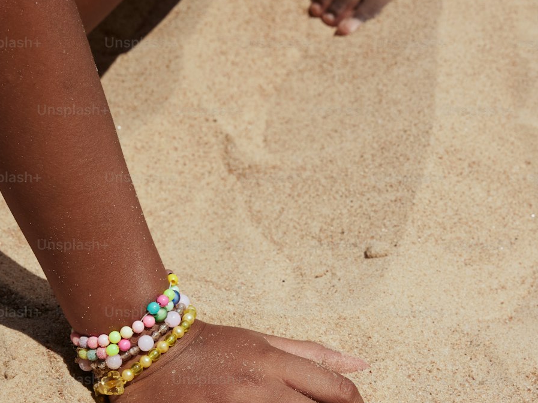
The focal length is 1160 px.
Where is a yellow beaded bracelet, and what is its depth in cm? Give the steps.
Pixel: (146, 360)
Opposite edges: (98, 394), (195, 316)
Apparent size = √((195 − 98)² + (394 − 316)²) = 124 px
True size ≈ 5.8 cm
Depth = focal length × true size ÷ apparent size = 1160 × 5.8 ÷ 124 = 54.3 cm
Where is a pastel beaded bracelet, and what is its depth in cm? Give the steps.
Pixel: (135, 341)
Opposite edges: (93, 372), (189, 302)
Apparent size = √((189 − 93)² + (372 − 302)²) = 119 px
True size ≈ 5.4 cm
Depth = focal length × true size ÷ apparent size = 1160 × 5.4 ÷ 119 = 52.6 cm
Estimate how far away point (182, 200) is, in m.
0.65
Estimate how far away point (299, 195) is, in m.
0.64
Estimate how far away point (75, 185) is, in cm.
50.0
